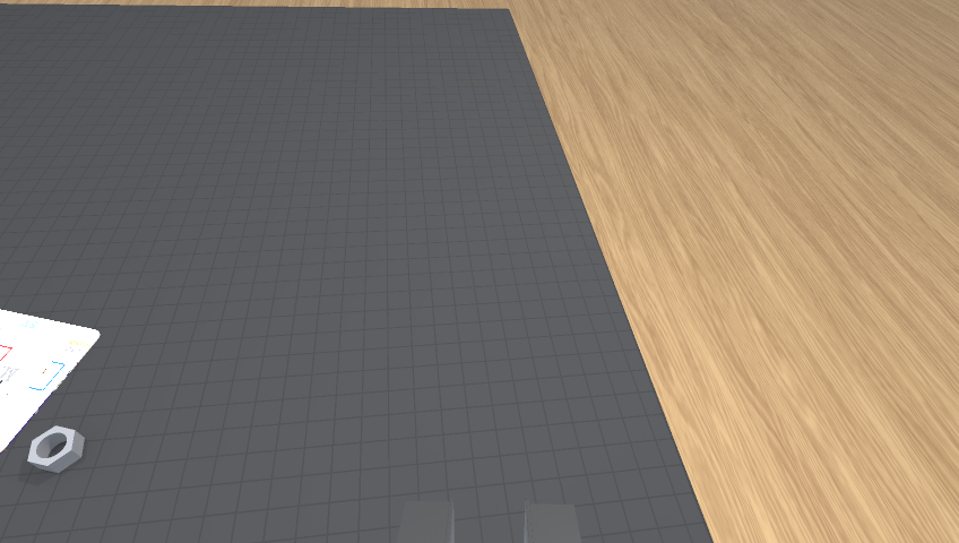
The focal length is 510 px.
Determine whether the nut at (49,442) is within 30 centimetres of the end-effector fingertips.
yes
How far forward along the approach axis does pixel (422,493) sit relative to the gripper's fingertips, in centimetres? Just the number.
4.4
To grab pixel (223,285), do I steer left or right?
left
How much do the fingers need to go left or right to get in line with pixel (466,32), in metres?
left by 0.023
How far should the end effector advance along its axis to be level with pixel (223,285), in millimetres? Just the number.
115
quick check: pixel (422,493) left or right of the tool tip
left
